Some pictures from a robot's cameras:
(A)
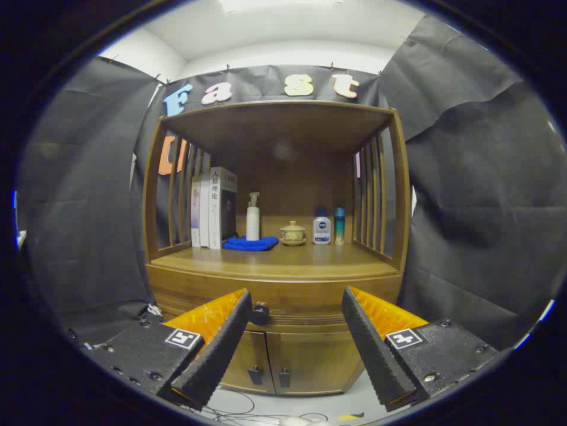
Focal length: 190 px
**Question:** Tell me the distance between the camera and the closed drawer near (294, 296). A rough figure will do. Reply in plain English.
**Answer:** Estimated at 12 in.

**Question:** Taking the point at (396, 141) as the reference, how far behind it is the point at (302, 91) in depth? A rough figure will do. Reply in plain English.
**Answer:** Depth difference is 29 in.

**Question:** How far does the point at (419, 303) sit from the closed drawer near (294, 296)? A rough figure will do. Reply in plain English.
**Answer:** Approximately 31 in.

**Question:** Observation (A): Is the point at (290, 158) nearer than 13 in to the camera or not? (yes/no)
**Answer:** no

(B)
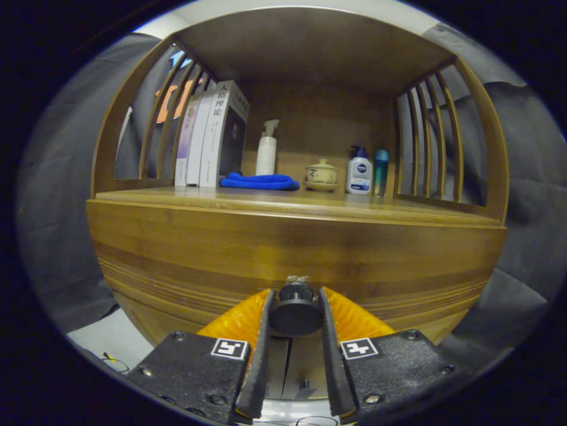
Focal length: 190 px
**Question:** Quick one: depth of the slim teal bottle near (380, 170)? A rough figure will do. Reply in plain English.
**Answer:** Approximately 17 in.

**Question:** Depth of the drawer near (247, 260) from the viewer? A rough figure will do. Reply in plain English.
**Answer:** The drawer near (247, 260) sits about 5 in away.

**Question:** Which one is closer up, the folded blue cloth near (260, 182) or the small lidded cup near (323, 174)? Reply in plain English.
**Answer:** The folded blue cloth.

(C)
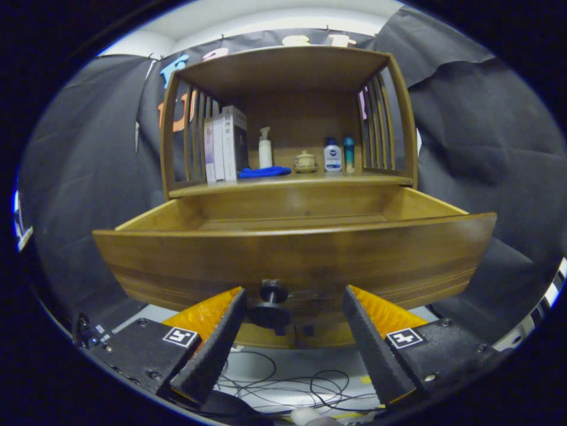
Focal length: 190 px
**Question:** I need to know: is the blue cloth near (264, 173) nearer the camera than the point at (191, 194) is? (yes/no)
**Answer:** no

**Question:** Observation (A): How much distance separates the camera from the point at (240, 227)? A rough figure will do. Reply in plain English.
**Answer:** The depth is 27 in.

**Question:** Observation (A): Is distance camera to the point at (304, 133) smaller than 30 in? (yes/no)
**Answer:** yes

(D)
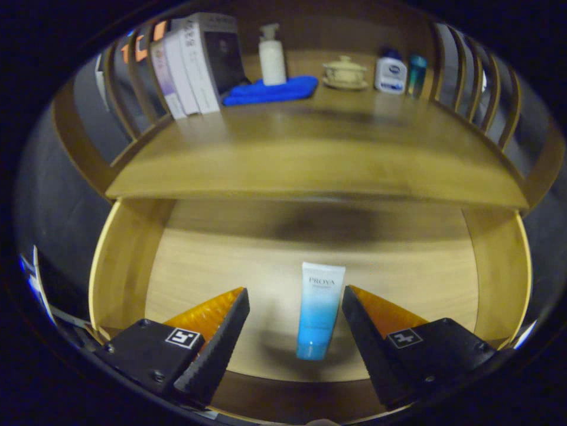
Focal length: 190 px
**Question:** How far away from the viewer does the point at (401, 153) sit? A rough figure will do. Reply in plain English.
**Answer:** 5 in, roughly.

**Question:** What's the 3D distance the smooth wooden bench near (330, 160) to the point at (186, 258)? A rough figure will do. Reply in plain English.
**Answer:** approx 9 in

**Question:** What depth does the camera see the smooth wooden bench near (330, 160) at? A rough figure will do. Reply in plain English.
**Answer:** Roughly 5 in.

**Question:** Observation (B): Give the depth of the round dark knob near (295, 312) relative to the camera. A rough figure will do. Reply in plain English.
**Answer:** That's 4 in.

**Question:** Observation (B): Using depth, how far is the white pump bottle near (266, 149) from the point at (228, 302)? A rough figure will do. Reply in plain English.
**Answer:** About 15 in, straight-line.

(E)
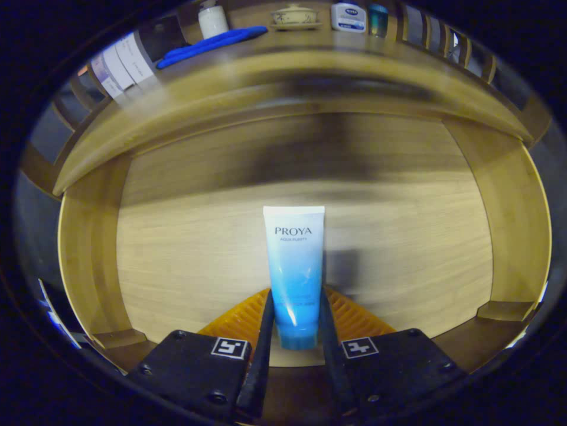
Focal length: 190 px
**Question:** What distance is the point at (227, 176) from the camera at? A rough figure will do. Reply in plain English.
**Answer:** Depth: 7 in.

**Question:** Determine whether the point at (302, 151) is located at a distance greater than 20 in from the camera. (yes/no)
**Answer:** no

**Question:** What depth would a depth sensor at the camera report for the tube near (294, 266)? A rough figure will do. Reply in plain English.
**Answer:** Roughly 5 in.

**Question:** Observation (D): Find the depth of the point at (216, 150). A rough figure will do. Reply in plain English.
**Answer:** Roughly 6 in from the viewpoint.

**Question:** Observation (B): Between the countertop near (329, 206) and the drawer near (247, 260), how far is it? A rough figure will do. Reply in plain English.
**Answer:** I get 3 in.

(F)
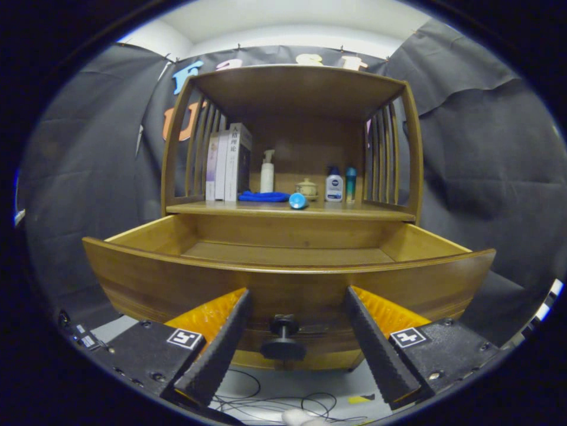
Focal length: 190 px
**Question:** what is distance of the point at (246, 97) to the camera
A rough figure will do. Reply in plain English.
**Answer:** It's 19 in away.

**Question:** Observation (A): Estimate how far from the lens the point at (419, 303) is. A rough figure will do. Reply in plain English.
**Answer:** 25 in, roughly.

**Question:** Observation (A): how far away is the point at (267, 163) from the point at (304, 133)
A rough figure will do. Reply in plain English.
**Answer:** About 9 in, straight-line.

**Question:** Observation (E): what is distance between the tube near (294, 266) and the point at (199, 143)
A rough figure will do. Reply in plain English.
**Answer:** Estimated: 8 in.

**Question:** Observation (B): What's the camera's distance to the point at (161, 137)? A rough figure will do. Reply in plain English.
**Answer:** I'd estimate 11 in.

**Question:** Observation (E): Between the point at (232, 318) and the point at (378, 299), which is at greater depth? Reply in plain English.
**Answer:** The point at (378, 299).

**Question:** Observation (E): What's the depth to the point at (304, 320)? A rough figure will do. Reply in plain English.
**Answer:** Depth: 4 in.

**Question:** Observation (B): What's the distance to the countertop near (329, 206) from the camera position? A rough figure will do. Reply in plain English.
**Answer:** 6 in or so.

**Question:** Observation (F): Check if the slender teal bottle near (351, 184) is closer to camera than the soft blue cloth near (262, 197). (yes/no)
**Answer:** no

